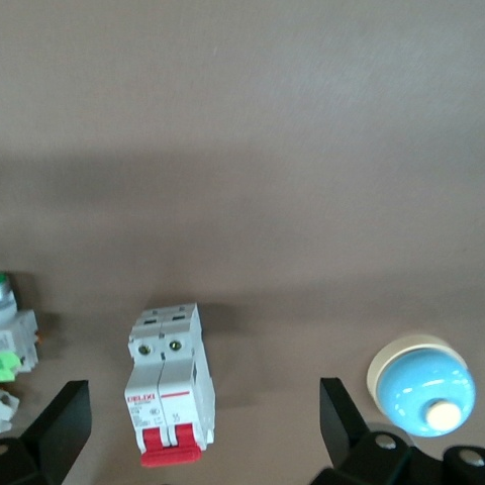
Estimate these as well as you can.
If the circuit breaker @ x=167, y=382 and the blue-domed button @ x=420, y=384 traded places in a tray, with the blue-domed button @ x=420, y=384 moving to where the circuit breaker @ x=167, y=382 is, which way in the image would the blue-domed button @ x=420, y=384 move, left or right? left
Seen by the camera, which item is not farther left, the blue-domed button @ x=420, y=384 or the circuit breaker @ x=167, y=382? the blue-domed button
